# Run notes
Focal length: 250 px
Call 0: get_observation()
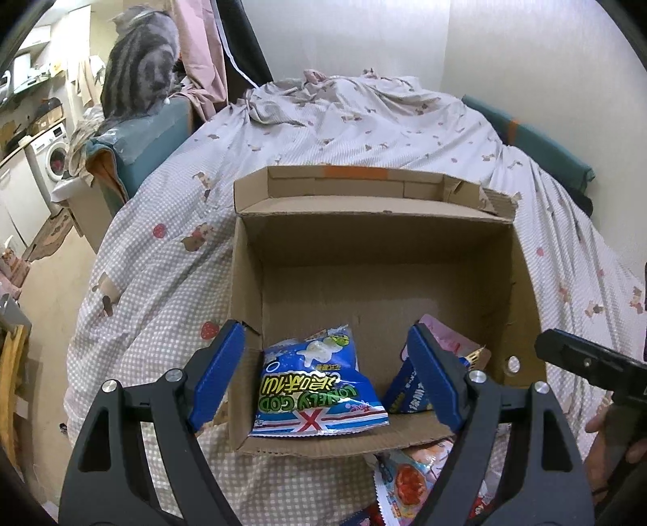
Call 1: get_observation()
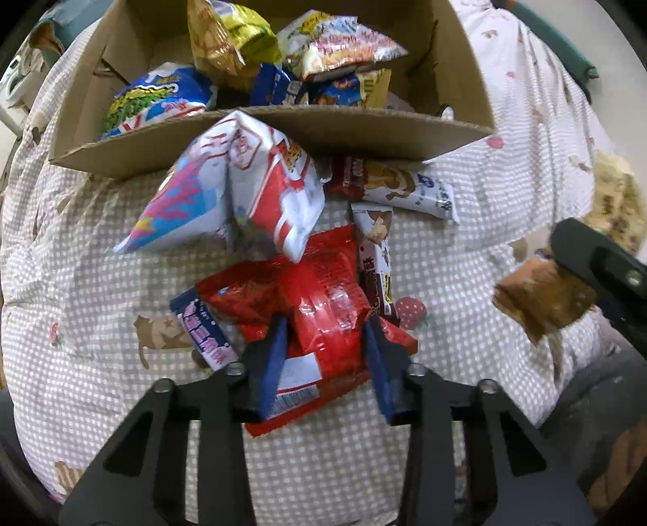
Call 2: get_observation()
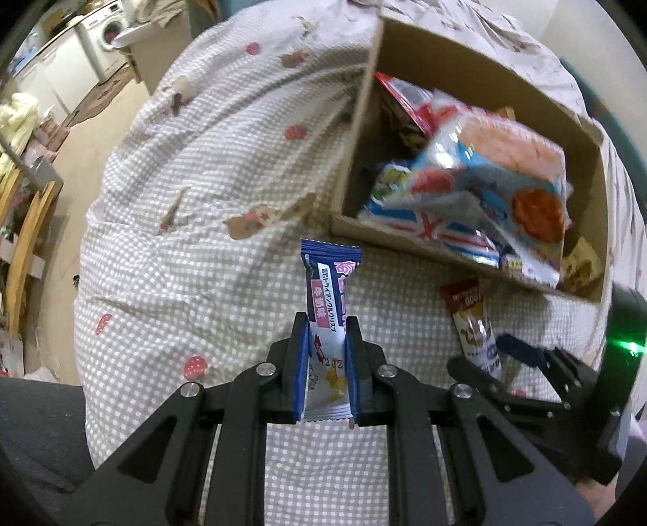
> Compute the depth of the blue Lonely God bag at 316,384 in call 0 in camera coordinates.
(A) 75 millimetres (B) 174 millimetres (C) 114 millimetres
B
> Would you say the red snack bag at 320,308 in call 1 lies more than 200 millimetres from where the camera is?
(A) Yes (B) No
B
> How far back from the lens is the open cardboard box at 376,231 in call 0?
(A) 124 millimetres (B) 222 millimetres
B
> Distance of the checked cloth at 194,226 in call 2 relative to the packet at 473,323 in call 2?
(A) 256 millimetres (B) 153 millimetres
A
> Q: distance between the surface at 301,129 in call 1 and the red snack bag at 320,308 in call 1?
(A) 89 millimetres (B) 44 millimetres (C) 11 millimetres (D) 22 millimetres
A
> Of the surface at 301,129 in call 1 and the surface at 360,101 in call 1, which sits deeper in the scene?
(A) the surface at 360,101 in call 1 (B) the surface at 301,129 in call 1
A
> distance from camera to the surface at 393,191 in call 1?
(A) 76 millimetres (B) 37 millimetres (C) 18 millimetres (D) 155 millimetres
D
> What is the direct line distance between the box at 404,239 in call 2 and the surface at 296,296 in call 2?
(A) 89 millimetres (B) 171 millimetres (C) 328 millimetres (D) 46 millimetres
A
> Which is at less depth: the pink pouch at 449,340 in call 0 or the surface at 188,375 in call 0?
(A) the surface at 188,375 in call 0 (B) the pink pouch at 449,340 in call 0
A
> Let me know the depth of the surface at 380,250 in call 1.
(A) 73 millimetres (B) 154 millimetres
B
